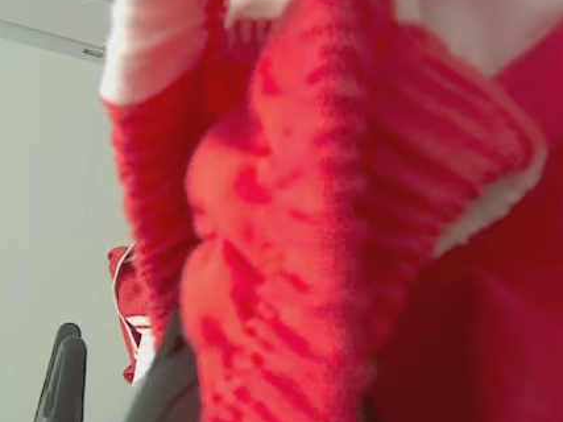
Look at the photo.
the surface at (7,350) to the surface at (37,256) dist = 15 cm
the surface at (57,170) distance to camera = 99 cm
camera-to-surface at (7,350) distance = 94 cm
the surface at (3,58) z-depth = 97 cm
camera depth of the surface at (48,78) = 99 cm
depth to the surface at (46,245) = 97 cm
